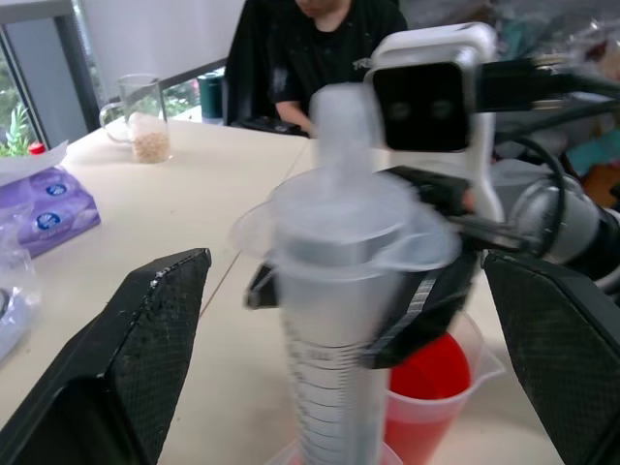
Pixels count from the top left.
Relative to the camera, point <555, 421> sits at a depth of 0.071 m.
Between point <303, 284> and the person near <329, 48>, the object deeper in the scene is the person near <329, 48>.
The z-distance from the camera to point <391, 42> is 0.157 m.
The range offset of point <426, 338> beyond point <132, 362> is 0.046 m.
